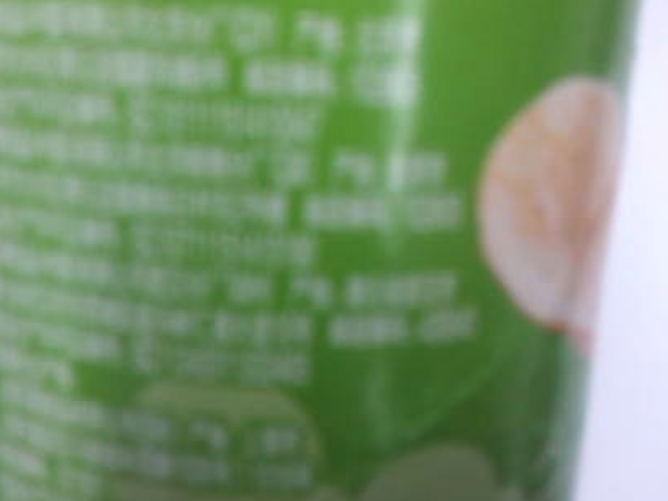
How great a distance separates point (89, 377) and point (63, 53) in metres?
0.03

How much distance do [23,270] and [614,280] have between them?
234 millimetres

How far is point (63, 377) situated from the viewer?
2.34 inches

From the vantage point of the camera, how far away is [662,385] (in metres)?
0.25

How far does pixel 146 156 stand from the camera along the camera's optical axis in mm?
54

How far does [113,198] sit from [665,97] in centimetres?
24.2

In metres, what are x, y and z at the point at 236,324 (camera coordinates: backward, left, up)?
(-0.056, 0.007, -0.006)

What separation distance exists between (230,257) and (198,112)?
0.01 meters

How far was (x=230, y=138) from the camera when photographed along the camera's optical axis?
2.09 inches

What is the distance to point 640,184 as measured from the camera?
0.26m

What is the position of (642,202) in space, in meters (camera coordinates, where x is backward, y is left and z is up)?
(-0.256, -0.106, 0.017)

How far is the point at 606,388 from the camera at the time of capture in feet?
0.85

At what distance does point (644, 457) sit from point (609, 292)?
0.06 metres

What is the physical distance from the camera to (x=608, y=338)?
26.0 cm

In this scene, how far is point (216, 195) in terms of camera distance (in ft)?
0.18

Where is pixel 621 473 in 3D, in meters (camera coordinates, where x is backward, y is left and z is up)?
(-0.259, -0.098, -0.076)

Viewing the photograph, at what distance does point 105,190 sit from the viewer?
0.06 m
